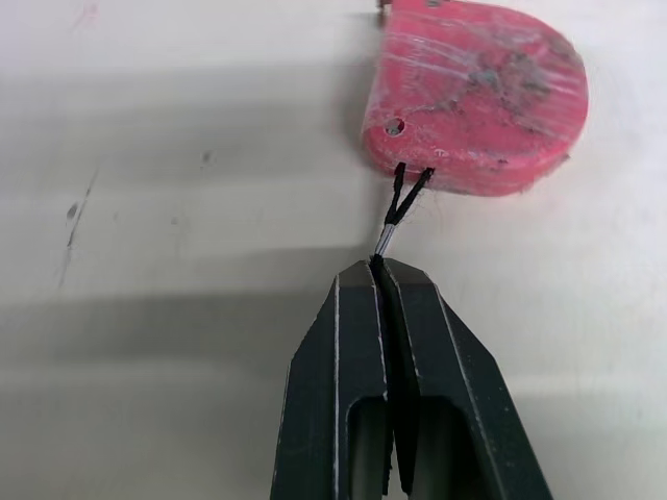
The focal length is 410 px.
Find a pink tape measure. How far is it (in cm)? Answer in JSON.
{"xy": [477, 99], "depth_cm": 10.7}
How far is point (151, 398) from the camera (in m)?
0.09
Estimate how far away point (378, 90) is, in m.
0.11
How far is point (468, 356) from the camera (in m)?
0.06
